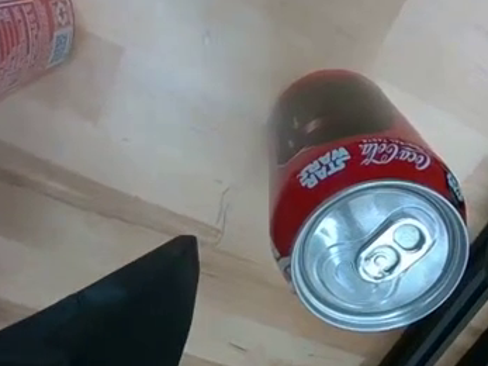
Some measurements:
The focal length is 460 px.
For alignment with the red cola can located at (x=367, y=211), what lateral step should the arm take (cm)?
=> Right 0.6 cm.
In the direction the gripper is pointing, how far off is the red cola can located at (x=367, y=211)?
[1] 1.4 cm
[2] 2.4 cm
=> 2
